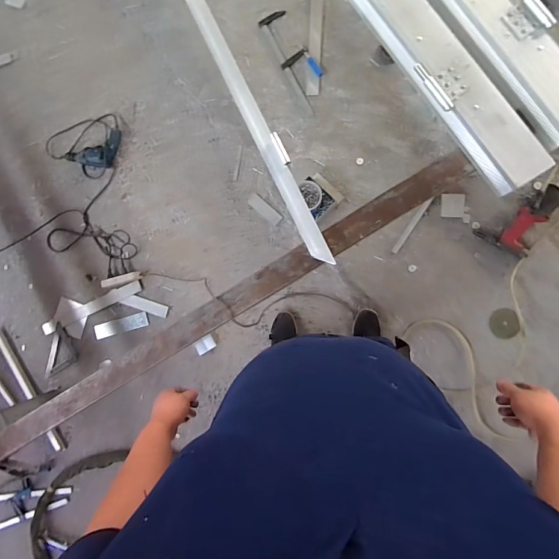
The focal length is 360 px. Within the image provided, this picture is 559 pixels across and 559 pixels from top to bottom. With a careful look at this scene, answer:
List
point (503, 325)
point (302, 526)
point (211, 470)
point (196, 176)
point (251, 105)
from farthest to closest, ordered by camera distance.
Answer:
point (196, 176), point (503, 325), point (251, 105), point (211, 470), point (302, 526)

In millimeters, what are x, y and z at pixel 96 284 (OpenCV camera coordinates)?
(-798, 19, 1548)

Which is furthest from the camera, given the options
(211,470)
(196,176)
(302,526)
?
(196,176)

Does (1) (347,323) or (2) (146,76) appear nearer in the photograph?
(1) (347,323)

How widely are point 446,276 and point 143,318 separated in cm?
125.0

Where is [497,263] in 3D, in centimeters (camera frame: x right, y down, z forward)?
(81.7, -6.1, 138.2)

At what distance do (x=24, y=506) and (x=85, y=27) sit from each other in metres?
2.182

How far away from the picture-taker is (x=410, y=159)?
1.441m

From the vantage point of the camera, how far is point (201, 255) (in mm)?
1534

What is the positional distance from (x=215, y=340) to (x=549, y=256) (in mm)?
1324

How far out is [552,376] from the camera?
1386 mm

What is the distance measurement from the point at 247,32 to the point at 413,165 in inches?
36.06

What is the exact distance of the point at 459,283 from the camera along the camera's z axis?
1425mm

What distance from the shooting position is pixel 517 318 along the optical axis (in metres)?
1.327

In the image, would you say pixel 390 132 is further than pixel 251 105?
Yes

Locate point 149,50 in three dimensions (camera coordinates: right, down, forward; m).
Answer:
(-0.591, -1.036, 1.584)

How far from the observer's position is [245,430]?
1.096 feet

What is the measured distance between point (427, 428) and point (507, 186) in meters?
0.805

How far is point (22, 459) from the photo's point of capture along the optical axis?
1427mm

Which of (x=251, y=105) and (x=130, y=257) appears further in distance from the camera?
(x=130, y=257)

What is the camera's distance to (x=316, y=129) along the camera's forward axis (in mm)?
1483

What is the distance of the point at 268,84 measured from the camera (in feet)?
4.983

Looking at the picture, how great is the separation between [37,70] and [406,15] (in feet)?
5.430
